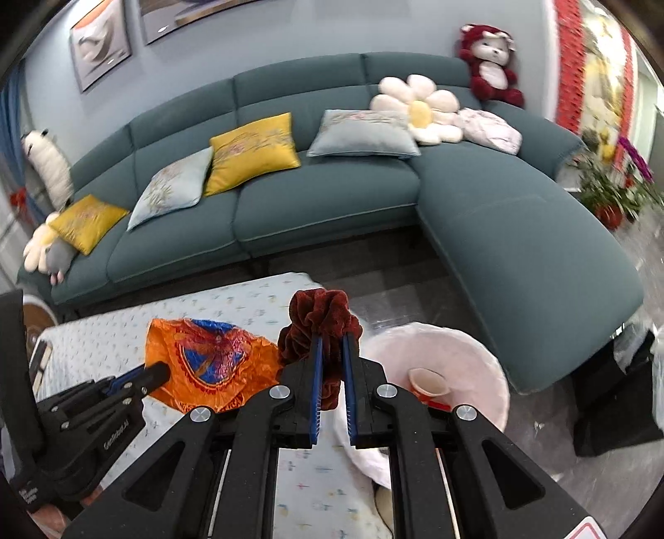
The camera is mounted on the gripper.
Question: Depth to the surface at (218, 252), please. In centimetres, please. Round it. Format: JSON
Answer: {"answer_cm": 91}

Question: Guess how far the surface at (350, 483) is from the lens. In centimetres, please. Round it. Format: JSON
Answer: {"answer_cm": 27}

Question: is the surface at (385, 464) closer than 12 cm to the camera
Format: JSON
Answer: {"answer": false}

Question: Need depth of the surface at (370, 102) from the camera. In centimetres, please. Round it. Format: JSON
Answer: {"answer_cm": 112}

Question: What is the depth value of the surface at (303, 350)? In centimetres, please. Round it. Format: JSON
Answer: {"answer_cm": 13}

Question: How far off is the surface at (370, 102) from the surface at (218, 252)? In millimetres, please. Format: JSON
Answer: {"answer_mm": 1074}

